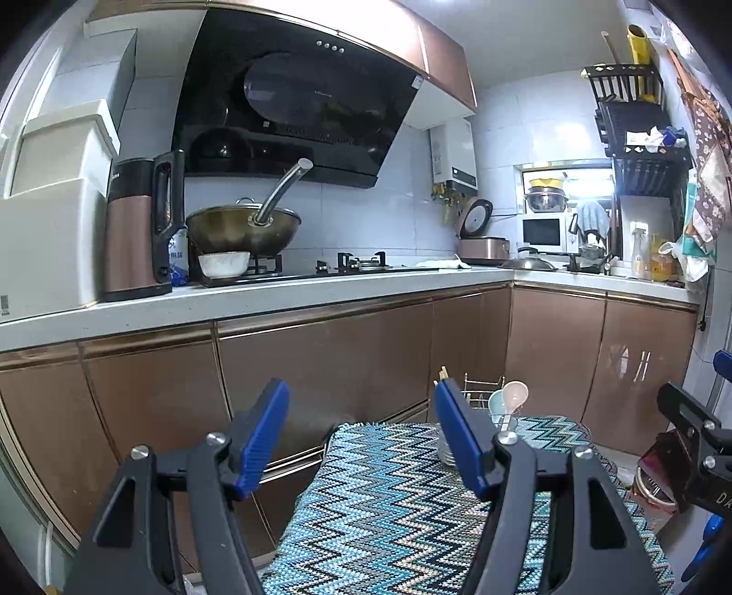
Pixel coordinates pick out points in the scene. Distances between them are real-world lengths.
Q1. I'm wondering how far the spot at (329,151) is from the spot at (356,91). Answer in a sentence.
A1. I get 0.271m.

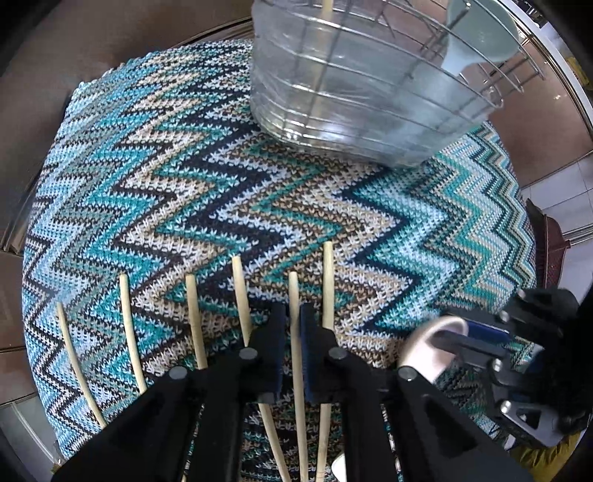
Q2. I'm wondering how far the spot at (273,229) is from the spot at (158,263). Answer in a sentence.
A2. I get 0.070m.

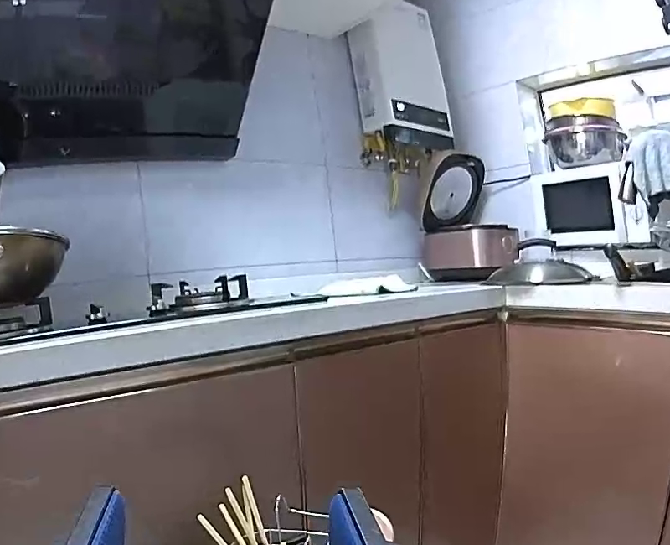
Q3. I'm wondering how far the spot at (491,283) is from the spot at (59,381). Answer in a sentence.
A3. I get 0.962m.

